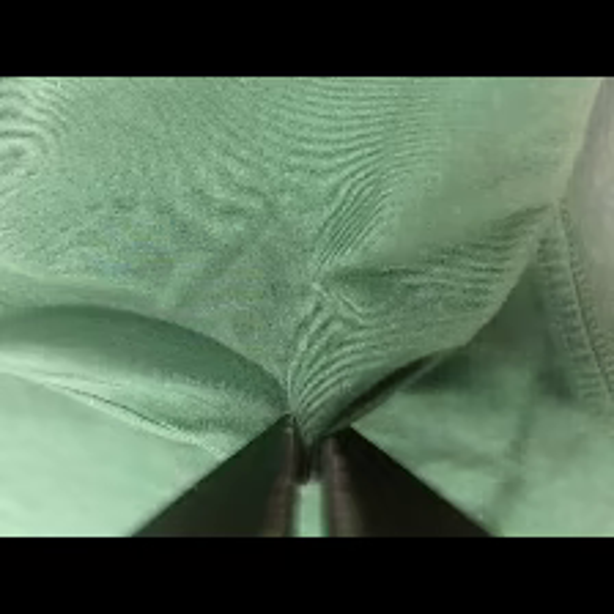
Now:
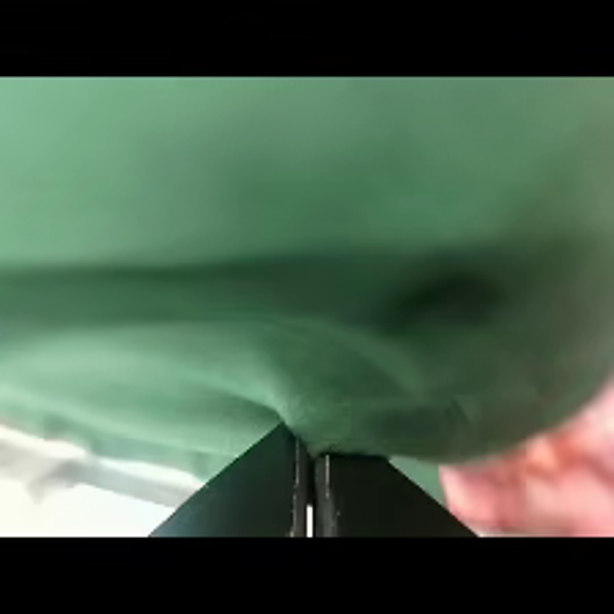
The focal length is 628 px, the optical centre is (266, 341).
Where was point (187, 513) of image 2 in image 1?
on the gripper
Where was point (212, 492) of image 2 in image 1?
on the gripper
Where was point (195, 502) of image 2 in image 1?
on the gripper
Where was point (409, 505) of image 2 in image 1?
on the gripper
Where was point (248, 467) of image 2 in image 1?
on the gripper
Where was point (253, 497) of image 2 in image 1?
on the gripper
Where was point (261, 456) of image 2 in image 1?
on the gripper
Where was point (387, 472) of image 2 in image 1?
on the gripper
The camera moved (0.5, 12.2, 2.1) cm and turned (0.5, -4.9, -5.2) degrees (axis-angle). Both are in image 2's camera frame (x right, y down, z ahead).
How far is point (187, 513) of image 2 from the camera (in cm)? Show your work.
Same point in image 1: it moves with the camera, so can't triangulate
Estimated depth ≈ 10.7 cm
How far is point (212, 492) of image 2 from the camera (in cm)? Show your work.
Same point in image 1: it moves with the camera, so can't triangulate
Estimated depth ≈ 11.6 cm
